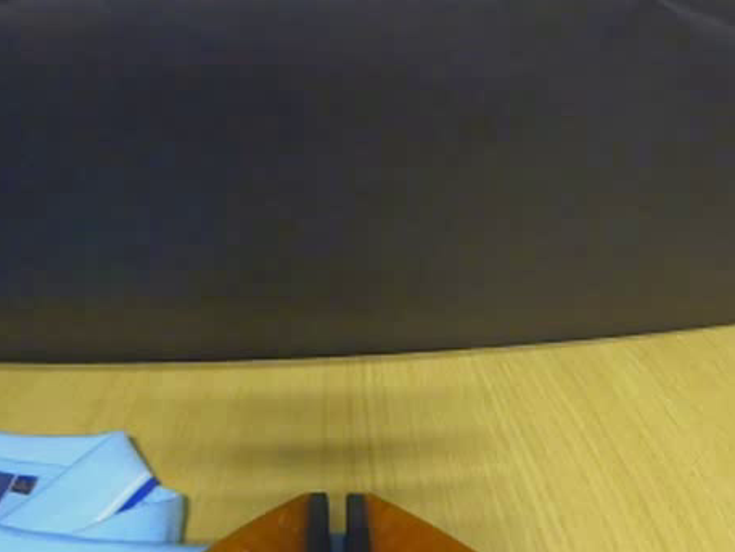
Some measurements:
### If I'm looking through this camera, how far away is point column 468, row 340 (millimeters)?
approximately 286 mm

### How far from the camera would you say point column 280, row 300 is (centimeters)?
approximately 25.0 cm

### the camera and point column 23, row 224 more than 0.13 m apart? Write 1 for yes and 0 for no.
1

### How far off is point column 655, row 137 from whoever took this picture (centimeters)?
approximately 19.6 cm

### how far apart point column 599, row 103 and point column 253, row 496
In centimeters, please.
approximately 24.9 cm

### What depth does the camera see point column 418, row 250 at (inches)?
approximately 9.3 in

